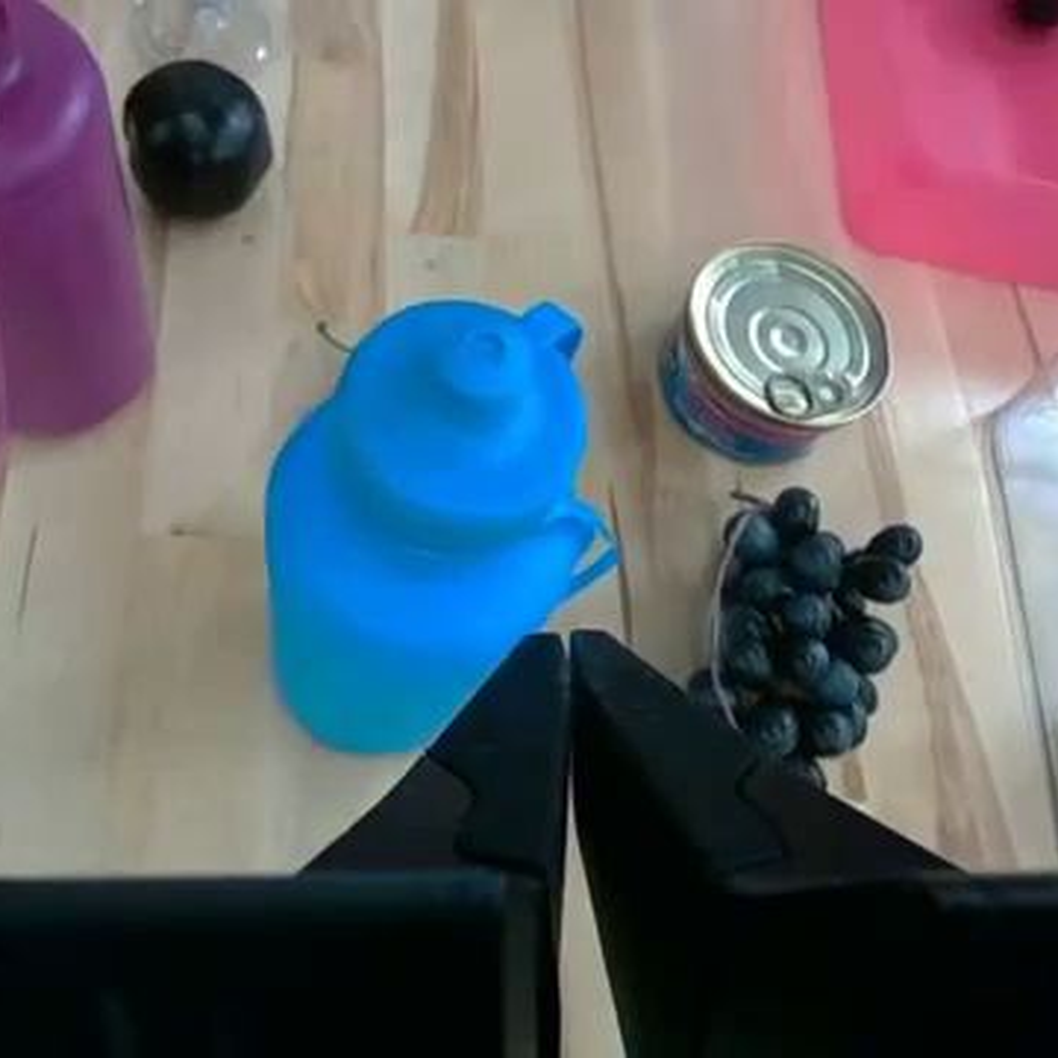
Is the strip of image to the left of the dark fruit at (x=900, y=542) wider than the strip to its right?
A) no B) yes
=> B
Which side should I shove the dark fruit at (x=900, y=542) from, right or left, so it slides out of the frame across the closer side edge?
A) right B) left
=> B
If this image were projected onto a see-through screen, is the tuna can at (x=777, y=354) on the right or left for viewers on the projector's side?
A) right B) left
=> A
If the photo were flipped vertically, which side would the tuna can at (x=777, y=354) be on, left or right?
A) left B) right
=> B
